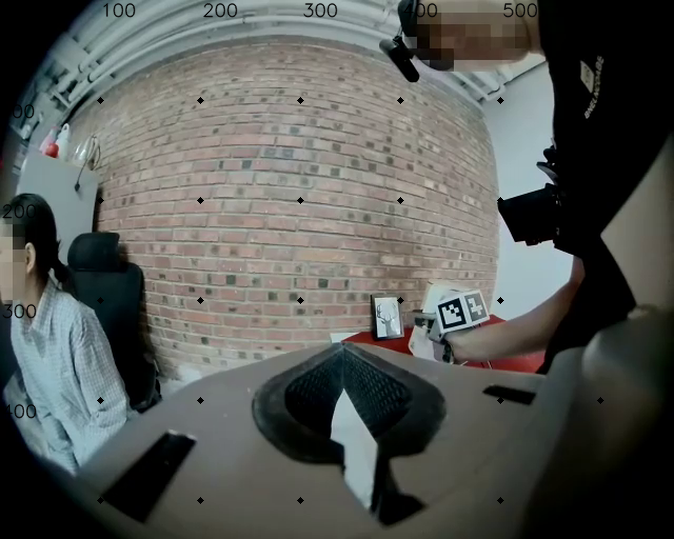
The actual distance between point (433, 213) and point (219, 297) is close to 43 in.
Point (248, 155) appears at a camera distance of 20 in.
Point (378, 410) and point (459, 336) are 12 in apart.
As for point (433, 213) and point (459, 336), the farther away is point (433, 213).
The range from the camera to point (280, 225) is 23 in.
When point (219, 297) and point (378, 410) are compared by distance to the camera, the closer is point (378, 410).
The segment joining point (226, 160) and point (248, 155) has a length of 4 in.
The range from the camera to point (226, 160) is 20 in.
